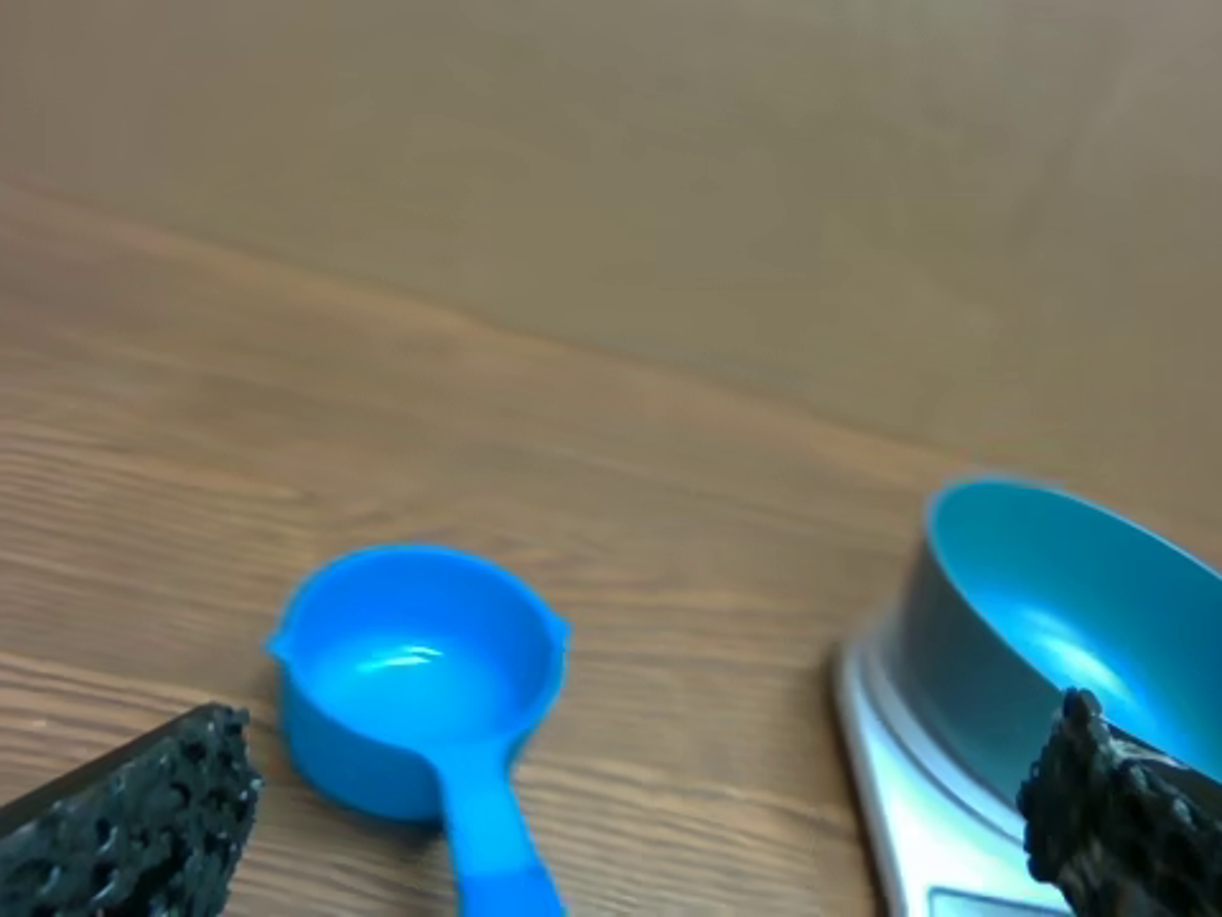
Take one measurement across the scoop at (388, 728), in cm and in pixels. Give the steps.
True size ≈ 7.3 cm
Edges: (284, 726), (530, 733)
Apparent size = √((530 − 284)² + (733 − 726)²) = 246 px
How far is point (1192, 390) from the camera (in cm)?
66.3
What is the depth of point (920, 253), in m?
0.598
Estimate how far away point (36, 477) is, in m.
0.332
